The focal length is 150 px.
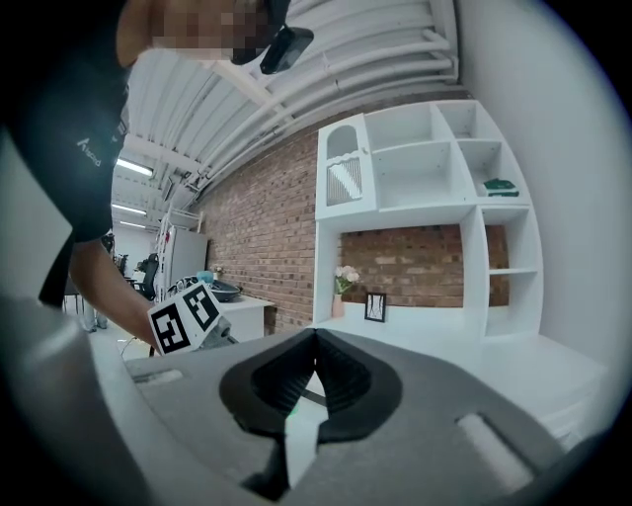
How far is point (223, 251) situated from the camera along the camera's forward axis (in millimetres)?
1945

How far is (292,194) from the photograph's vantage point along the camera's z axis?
138.2cm

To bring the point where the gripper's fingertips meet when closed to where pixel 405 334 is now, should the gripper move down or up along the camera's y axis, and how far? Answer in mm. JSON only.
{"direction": "down", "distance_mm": 294}

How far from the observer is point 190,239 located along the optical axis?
1.956 meters

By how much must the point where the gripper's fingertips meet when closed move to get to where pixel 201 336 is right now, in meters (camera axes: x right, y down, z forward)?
(-0.135, 0.054, 0.036)

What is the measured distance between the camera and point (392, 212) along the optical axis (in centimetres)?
61.4

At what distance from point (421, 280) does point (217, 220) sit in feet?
9.163

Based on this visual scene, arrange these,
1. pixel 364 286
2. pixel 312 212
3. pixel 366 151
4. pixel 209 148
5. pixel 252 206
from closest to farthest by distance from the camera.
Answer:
pixel 366 151, pixel 364 286, pixel 312 212, pixel 252 206, pixel 209 148

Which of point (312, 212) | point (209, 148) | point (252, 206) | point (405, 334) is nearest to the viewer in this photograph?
point (405, 334)

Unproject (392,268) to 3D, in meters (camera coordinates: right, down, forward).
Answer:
(0.461, 0.110, 0.843)

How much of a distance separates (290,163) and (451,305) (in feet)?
6.011

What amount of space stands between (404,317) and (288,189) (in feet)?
4.685

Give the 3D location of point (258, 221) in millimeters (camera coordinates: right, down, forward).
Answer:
(-656, -319, 1605)

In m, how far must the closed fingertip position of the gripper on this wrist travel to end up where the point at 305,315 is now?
1.126

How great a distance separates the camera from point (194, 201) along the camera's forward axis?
3.198m

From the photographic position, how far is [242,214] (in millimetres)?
1810

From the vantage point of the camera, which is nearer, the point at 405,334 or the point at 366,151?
the point at 405,334

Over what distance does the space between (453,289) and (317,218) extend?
859 millimetres

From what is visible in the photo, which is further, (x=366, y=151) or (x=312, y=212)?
(x=312, y=212)

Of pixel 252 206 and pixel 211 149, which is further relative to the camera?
pixel 211 149

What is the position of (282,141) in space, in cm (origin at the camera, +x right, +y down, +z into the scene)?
(-43.0, -139.3, 165.0)

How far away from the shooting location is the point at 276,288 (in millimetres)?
1319

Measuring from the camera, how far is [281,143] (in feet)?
5.405

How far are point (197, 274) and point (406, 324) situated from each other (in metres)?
1.652

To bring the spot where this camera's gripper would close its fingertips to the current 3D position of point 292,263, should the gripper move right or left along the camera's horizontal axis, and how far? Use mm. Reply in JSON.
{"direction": "left", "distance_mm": 195}

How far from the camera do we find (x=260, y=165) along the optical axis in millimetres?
1805

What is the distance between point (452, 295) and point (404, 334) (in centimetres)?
42.8
